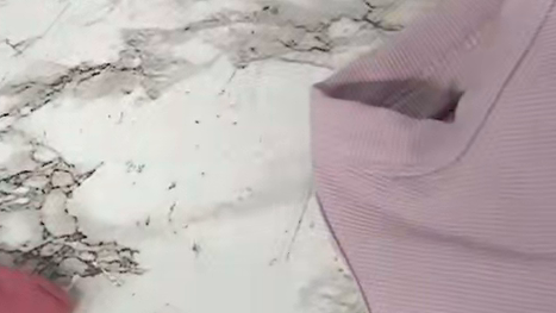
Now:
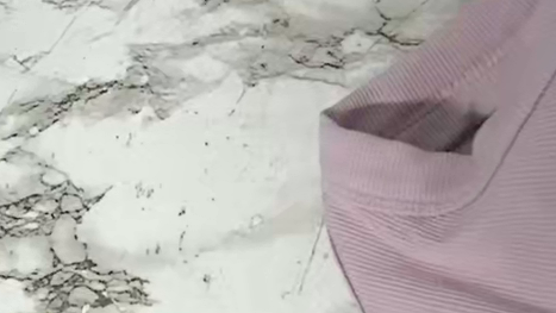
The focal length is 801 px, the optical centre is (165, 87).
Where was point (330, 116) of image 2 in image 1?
[319, 89]
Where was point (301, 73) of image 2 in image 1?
[290, 56]
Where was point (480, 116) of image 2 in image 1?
[460, 90]
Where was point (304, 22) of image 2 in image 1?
[293, 9]
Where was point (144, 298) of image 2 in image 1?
[134, 267]
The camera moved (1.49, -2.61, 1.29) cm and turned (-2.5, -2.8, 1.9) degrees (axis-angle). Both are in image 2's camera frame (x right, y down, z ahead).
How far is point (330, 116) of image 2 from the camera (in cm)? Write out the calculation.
In image 1: (319, 89)
Lens distortion: small
With the camera's turn undone = (319, 89) rotated by (2.5, 2.8, -1.9) degrees = (360, 48)
Shift in y = 48 − 116 = -68 px
Pixels from centre = 48 − 87 = -39 px
Depth = (focal length × move down − pixels from centre × move ahead) / shift = (801 × (-2.61) − (-39) × 1.29) / (-68) = (-2090.61 − (-50.31)) / (-68) = -2040.3 / (-68) = 30.0 cm
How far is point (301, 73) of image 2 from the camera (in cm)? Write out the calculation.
In image 1: (290, 56)
Lens distortion: small
With the camera's turn undone = (290, 56) rotated by (2.5, 2.8, -1.9) degrees = (329, 16)
Shift in y = 16 − 73 = -57 px
Pixels from centre = 16 − 87 = -71 px
Depth = (focal length × move down − pixels from centre × move ahead) / shift = (801 × (-2.61) − (-71) × 1.29) / (-57) = (-2090.61 − (-91.59)) / (-57) = -1999.02 / (-57) = 35.1 cm
